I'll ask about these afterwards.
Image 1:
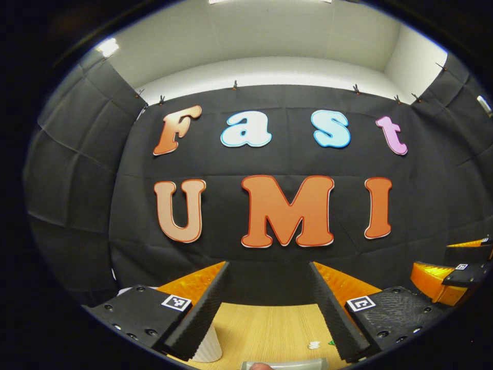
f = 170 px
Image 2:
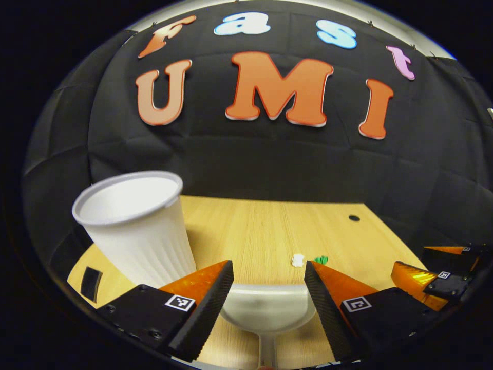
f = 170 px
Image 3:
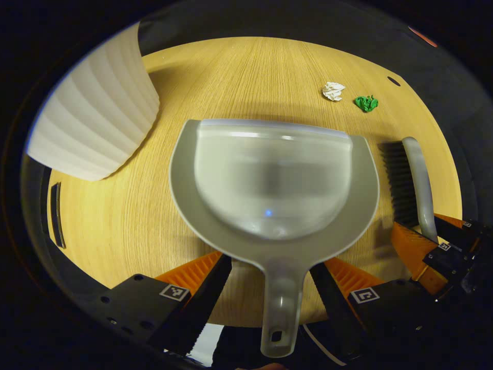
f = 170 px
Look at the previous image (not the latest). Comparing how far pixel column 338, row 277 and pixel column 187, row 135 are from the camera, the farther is pixel column 187, row 135.
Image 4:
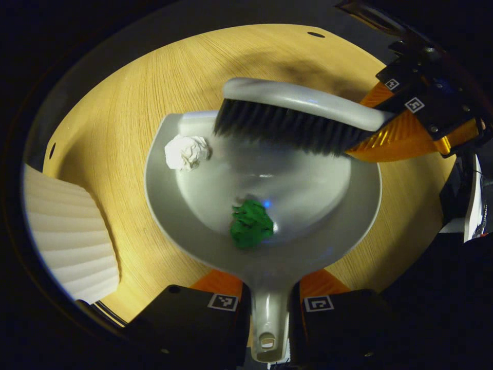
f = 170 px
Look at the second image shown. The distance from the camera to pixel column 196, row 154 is 60.9 cm.
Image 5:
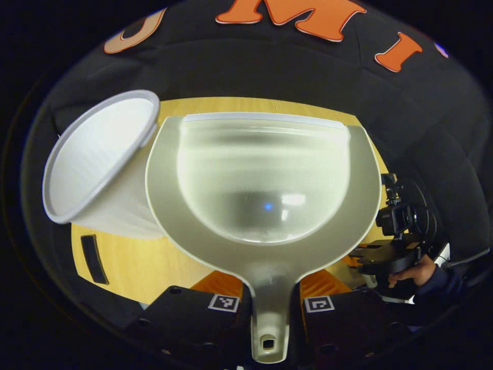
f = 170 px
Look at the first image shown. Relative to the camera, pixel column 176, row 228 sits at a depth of 65.9 cm.
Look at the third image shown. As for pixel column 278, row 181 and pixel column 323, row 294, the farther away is pixel column 278, row 181.
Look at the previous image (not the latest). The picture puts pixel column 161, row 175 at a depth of 12.9 cm.
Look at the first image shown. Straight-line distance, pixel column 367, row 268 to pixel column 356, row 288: 72.6 cm.
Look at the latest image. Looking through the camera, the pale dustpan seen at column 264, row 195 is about 14.3 cm away.
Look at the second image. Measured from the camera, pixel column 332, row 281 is 8.8 cm away.
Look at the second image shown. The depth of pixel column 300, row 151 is 56.7 cm.
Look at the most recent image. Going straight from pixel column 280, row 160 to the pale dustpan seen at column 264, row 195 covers 3.9 cm.
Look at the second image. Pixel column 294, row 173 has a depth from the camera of 62.4 cm.
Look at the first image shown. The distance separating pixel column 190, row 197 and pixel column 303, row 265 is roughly 55.5 cm.
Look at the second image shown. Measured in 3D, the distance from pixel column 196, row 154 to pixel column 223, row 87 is 29.8 cm.
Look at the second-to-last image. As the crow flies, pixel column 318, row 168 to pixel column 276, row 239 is 8.4 cm.
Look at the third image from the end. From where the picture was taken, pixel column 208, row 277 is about 9.2 cm away.
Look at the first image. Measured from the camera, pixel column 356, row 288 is 6.9 cm away.
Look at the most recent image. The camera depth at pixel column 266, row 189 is 14.4 cm.
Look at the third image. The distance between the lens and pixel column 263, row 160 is 14.8 cm.
